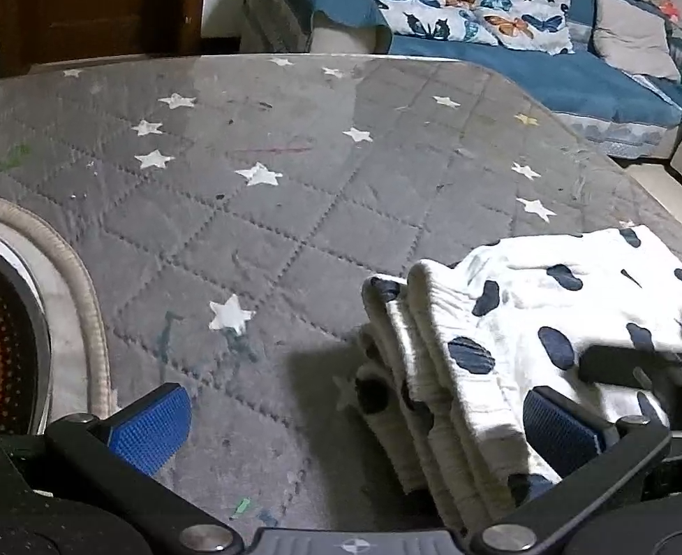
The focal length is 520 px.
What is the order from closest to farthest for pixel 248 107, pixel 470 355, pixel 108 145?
pixel 470 355 → pixel 108 145 → pixel 248 107

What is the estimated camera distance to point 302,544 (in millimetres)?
62

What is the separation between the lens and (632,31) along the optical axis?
2.204 m

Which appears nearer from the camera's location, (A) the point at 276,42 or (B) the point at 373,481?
(B) the point at 373,481

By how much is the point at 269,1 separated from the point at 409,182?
1.475 m

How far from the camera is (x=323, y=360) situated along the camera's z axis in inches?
9.98

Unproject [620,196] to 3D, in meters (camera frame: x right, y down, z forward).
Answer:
(0.262, -0.075, 0.433)

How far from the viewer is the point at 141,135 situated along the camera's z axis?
0.376m

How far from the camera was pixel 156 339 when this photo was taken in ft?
0.806

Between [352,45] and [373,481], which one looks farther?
[352,45]

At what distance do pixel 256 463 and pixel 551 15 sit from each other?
2.439m

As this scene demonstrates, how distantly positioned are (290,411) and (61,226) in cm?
18.6

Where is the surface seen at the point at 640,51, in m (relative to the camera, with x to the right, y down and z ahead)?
(1.584, -1.185, 2.224)

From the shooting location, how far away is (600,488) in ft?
0.221

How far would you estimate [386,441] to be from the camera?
7.91 inches

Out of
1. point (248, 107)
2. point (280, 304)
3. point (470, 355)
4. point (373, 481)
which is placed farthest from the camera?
point (248, 107)

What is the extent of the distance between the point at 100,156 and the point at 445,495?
32.7 centimetres

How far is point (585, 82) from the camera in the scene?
182.9 centimetres

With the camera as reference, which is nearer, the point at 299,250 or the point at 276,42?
the point at 299,250

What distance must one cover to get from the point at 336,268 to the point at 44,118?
29.4cm

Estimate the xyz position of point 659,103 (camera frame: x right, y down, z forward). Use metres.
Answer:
(1.429, -0.772, 1.917)

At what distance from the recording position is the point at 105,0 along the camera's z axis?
184.0 cm
